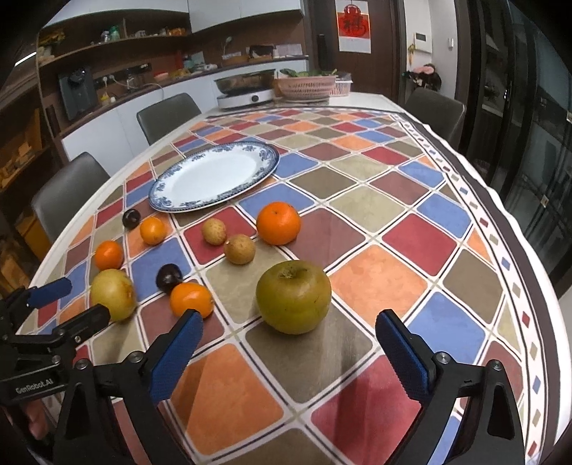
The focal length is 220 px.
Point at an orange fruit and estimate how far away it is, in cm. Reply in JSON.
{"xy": [279, 223], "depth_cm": 18.7}
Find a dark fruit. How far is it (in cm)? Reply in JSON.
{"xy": [169, 275], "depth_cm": 16.9}
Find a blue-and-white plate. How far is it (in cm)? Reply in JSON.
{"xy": [217, 173], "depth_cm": 32.5}
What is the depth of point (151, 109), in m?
0.704
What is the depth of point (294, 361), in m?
0.134
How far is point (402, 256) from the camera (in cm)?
18.6
